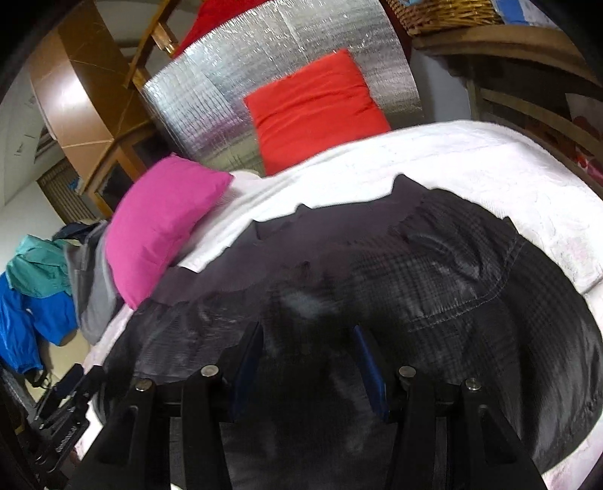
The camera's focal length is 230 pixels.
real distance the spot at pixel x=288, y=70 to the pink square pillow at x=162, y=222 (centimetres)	67.2
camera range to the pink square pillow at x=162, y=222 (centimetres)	40.5
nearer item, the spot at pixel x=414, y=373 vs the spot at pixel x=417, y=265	spot at pixel x=414, y=373
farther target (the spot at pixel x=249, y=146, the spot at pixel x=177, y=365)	spot at pixel x=249, y=146
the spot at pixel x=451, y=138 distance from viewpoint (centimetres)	34.4
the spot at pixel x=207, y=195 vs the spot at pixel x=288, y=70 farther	spot at pixel x=288, y=70
